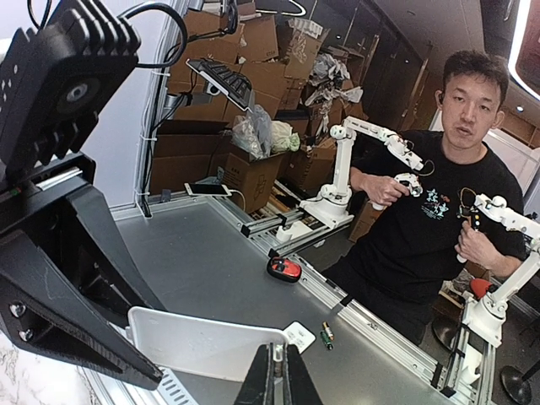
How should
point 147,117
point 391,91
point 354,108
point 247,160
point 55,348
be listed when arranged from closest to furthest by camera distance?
point 55,348, point 147,117, point 247,160, point 354,108, point 391,91

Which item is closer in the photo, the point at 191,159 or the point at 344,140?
the point at 344,140

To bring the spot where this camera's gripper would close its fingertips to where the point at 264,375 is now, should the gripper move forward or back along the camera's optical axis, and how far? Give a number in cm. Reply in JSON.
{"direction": "back", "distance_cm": 2.2}

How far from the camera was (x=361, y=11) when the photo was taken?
2.844 meters

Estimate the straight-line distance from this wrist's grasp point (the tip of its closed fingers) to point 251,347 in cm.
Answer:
1.0

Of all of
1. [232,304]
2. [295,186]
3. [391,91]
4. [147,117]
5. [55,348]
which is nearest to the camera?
[55,348]

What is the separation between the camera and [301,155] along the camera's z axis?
3.005m

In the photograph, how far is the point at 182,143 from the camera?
1.990 metres

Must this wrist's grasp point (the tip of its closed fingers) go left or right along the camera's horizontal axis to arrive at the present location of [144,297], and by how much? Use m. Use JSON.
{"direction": "left", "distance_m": 0.055}

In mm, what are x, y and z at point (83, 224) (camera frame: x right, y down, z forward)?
(-79, 6, 100)

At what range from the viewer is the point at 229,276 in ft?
2.014

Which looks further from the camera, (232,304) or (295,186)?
(295,186)

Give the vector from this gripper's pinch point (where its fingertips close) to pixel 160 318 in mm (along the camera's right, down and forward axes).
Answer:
(-44, -12, 2)

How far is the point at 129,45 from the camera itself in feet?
0.212

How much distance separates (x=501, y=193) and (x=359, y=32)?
3.284 meters

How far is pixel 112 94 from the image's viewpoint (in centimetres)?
8.1

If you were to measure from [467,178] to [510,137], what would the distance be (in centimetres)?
317.5

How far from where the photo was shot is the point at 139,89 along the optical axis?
56.8 cm

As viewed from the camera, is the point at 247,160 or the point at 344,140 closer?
the point at 344,140

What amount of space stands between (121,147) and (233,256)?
1.258ft

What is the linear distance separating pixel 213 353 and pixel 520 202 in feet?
3.021

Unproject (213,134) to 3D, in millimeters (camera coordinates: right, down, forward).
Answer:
(-485, -578, 2143)

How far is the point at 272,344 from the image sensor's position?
3.75 inches

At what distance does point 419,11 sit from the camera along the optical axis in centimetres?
259.3

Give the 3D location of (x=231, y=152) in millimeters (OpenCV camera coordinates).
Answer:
(-325, -420, 2086)

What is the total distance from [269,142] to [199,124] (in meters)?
0.543

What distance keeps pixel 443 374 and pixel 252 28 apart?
248.7 cm
